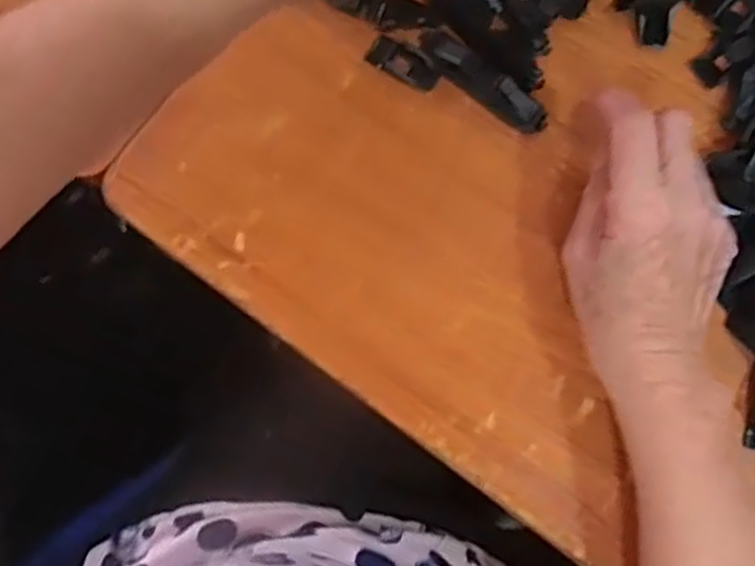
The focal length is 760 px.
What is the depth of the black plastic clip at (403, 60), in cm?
41.5
